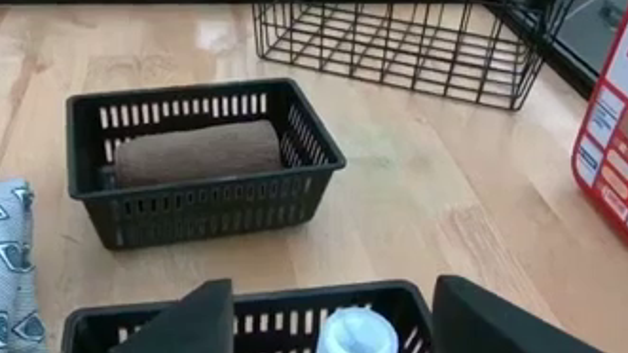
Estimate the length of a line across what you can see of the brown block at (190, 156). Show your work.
True size ≈ 10.6 cm
Edge pixels: (114, 166), (277, 145)
Apparent size = √((277 − 114)² + (166 − 145)²) = 164 px
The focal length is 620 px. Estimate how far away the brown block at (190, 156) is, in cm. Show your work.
Depth = focal length × true size / apparent size = 620 × 10.6 / 164 = 40.1 cm
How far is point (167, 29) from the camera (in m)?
0.634
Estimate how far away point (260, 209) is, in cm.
36.9
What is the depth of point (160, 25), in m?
0.642
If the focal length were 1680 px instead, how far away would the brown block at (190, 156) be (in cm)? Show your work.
Depth = focal length × true size / apparent size = 1680 × 10.6 / 164 = 108.6 cm
